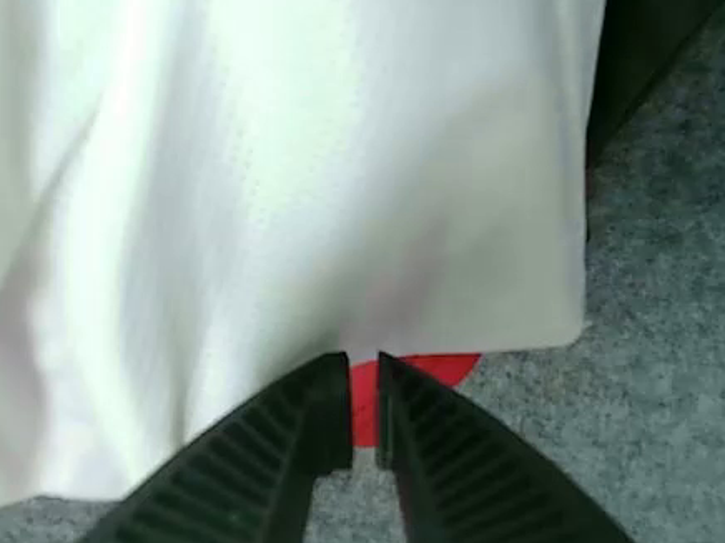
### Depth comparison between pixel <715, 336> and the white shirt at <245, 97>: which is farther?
pixel <715, 336>

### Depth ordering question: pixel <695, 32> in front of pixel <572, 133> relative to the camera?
no

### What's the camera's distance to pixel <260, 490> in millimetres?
95

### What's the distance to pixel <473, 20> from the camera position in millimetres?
88

